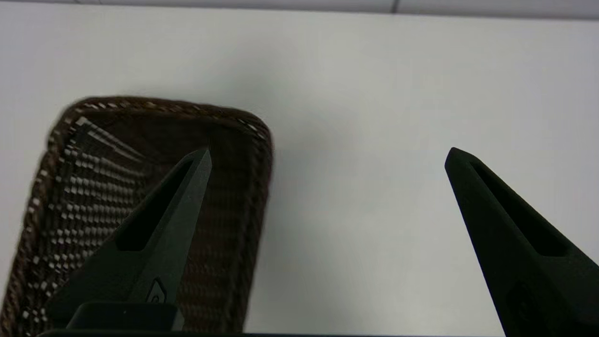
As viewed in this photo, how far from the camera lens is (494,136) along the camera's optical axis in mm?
377

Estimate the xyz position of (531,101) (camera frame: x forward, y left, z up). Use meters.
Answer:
(0.381, -0.289, 0.083)

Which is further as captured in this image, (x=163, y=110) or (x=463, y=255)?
(x=463, y=255)

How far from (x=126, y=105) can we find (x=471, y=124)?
38.9 centimetres

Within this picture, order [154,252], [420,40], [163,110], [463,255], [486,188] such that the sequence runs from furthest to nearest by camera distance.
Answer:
[420,40] > [463,255] > [163,110] > [486,188] > [154,252]

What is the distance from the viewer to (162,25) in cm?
46.7

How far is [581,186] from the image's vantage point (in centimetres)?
35.4

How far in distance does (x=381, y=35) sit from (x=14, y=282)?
1.570 feet

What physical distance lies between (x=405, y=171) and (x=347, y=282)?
0.152m

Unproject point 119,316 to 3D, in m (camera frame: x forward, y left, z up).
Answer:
(0.060, 0.036, -0.029)

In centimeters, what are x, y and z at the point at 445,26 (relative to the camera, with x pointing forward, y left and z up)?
(41.6, -19.9, 19.3)

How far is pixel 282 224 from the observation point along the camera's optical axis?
38.3 centimetres

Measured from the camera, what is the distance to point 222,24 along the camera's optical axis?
17.95 inches

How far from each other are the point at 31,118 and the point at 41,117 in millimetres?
15

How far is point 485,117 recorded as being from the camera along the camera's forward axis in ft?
1.258

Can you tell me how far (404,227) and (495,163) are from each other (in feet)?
0.447

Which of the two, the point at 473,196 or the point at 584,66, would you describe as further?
the point at 584,66

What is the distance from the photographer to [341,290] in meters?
0.360

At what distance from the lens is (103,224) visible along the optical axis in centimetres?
32.8

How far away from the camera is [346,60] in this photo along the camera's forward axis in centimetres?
42.1

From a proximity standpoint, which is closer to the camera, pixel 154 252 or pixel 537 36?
pixel 154 252

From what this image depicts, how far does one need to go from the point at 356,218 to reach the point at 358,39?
0.804 ft

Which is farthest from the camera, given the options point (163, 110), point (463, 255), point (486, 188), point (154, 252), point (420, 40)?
point (420, 40)
